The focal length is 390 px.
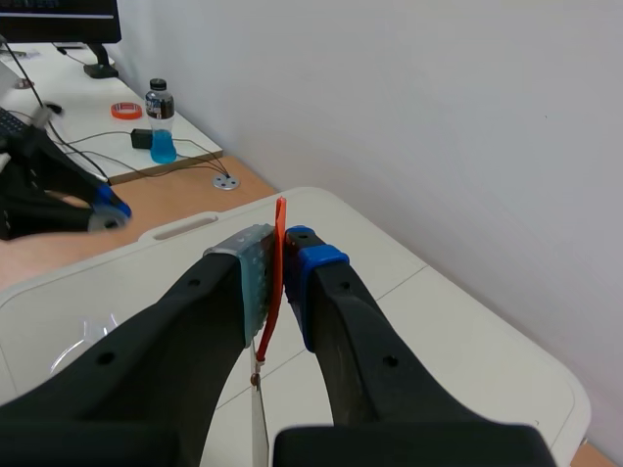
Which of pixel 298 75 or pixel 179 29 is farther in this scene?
pixel 179 29

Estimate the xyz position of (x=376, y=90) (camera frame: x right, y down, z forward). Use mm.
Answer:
(122, -267, 711)

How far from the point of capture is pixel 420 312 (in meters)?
0.523

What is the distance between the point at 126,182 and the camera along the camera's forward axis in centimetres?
97.5

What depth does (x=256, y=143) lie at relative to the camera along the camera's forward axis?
3.414 ft

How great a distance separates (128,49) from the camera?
4.546ft

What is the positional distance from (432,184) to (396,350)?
0.673 meters

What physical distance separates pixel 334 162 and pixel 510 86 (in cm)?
39.6

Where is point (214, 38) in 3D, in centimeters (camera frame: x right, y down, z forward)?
(-25.6, -51.2, 100.1)

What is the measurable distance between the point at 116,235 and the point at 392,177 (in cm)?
59.9

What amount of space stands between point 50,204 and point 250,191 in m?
0.764

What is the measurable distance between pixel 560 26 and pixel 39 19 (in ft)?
4.291

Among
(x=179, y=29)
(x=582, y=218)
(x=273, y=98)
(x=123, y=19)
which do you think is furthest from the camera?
(x=123, y=19)

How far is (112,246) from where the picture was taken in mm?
808

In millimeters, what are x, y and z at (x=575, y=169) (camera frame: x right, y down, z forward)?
(371, -90, 525)

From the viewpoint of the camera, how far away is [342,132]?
31.89 inches

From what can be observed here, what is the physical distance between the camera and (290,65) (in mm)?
844

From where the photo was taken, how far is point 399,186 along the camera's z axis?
755 millimetres

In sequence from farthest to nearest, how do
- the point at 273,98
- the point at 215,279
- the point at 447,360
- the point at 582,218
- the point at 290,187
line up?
the point at 290,187
the point at 273,98
the point at 582,218
the point at 447,360
the point at 215,279

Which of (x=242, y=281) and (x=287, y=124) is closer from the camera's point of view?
(x=242, y=281)

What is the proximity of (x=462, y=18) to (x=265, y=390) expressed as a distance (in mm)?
579

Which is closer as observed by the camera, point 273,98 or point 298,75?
point 298,75

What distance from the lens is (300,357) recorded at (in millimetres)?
445
